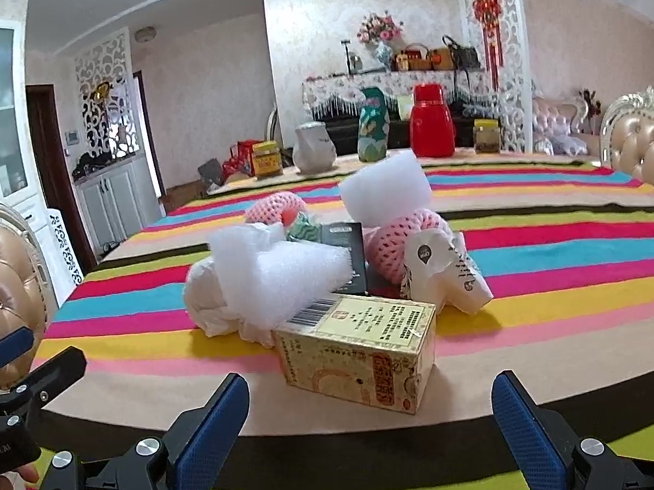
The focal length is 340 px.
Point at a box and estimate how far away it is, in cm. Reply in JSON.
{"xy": [364, 349], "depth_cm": 18.9}
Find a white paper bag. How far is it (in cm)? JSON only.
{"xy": [441, 266], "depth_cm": 26.0}
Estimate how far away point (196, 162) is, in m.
3.523
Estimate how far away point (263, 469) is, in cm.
17.1
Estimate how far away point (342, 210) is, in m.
0.578
